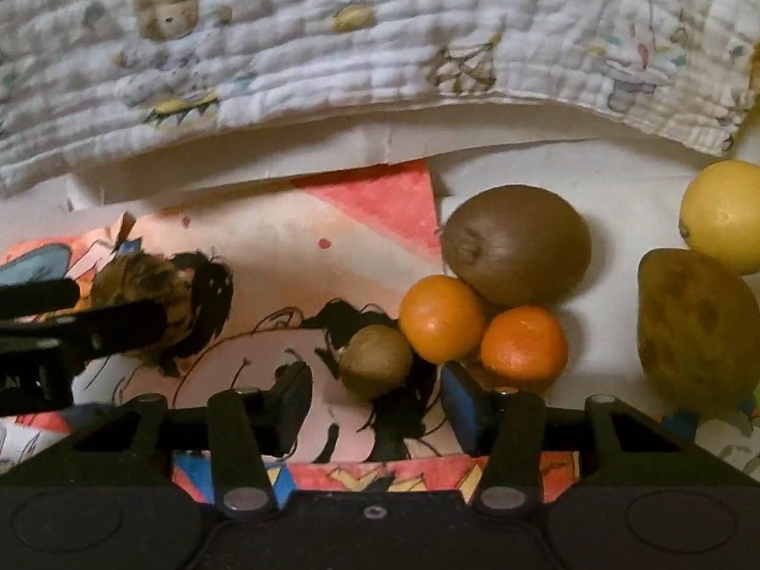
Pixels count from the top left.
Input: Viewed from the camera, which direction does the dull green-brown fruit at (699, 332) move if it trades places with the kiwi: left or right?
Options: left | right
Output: left
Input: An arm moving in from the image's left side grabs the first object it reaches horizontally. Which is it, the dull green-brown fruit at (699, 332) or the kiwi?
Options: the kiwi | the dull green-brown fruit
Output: the kiwi
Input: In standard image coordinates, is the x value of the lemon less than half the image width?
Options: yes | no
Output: no
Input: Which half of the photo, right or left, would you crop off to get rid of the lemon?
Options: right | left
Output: right
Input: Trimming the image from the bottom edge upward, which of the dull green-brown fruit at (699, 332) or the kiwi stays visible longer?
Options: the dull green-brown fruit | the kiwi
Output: the kiwi
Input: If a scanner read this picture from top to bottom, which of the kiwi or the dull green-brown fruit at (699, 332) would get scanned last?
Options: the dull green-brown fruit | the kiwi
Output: the dull green-brown fruit
